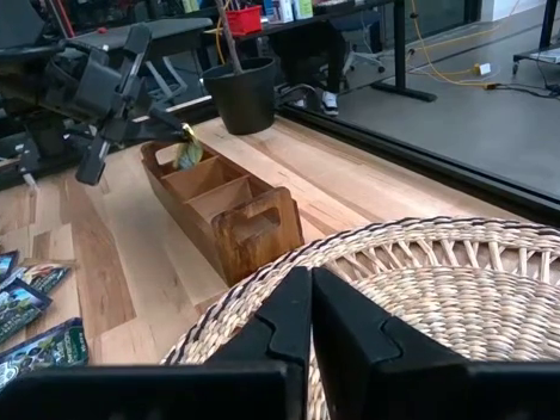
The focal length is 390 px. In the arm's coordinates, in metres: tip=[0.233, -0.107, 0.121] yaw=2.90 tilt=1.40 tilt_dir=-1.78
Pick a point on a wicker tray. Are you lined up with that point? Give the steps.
Wicker tray: pixel (486, 286)
Where the gripper would land if lowered straight down: below the picture
Offset right in the picture ~ 0.109 m
Offset up in the picture ~ 0.121 m
Picture right, in the arm's axes = (cos(yaw), sin(yaw)) = (cos(2.90), sin(2.90)) = (-0.971, 0.239)
Picture up, in the arm's axes = (-sin(yaw), cos(yaw)) = (-0.239, -0.971)
Move = offset right * picture right + offset up * picture up = 0.109 * (-0.971, 0.239) + 0.121 * (-0.239, -0.971) = (-0.135, -0.091) m
Goal = tip + move = (0.233, -0.107) + (-0.135, -0.091) = (0.098, -0.198) m
Distance to move = sqrt((-0.135)**2 + (-0.091)**2) = 0.163 m
Lined up (within 0.02 m)? 0.163 >= 0.02, so no
